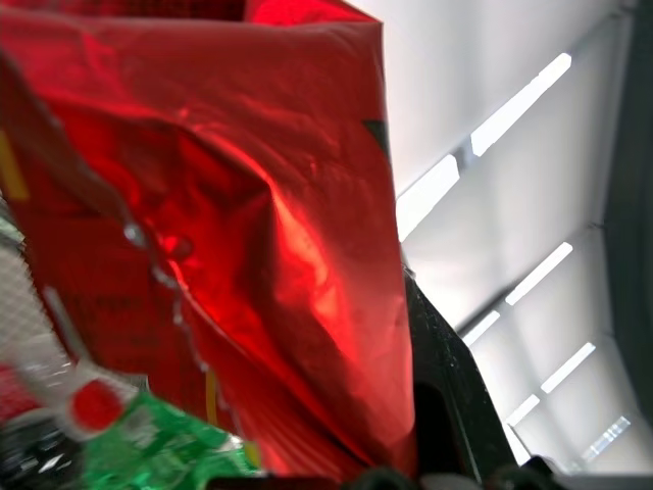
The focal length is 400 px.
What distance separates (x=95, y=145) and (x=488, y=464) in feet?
0.262

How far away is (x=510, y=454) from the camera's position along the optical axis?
0.222ft

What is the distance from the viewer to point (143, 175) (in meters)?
0.063

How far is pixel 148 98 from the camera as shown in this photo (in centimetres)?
6.1

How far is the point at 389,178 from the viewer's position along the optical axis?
6.8 centimetres

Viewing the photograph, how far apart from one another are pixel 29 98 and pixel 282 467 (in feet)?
0.244

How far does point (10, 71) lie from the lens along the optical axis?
0.208ft

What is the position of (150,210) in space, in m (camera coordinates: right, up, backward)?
(-0.028, 0.006, -0.063)

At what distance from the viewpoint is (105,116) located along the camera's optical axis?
62 mm

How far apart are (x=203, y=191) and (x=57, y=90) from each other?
0.029m

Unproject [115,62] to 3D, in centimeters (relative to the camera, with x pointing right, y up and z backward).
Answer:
(-3.4, 3.0, -6.4)

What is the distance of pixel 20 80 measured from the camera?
2.45 inches

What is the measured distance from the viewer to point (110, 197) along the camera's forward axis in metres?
0.064

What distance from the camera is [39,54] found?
0.065 meters

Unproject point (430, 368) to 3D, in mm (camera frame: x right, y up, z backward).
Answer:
(17, -20, -66)
